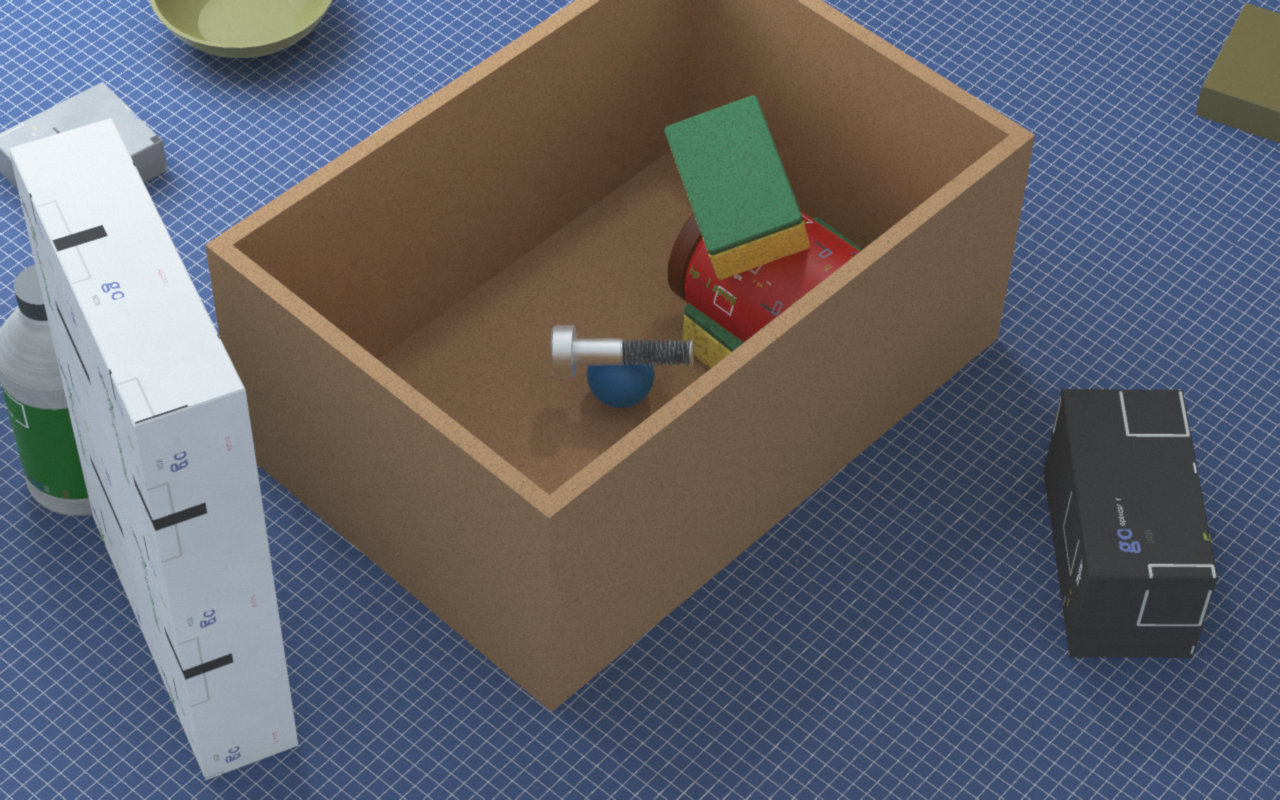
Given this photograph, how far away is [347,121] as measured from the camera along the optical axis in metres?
1.702

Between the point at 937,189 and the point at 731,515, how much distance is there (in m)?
0.242

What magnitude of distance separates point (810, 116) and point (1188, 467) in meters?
0.324

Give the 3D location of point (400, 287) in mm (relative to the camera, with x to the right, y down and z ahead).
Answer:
(-140, -66, 1540)

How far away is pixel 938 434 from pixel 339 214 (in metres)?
0.373

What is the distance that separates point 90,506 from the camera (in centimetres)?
148.5

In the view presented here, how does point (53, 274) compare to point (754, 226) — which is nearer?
point (53, 274)

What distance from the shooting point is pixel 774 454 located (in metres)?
1.439

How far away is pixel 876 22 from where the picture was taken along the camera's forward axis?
1773mm

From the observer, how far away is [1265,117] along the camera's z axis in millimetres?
1694

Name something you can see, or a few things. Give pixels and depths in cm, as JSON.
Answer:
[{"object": "ball", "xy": [620, 383], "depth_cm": 151.7}]

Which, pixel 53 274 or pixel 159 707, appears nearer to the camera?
pixel 53 274

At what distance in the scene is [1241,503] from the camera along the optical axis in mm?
1511

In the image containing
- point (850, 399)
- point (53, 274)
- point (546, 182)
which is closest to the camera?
point (53, 274)

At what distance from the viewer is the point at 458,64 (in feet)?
5.705

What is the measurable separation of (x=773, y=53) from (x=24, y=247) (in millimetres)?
477

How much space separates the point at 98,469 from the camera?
1.370m

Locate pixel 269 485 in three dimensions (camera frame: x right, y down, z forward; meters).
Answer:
(-0.213, 0.049, 1.507)
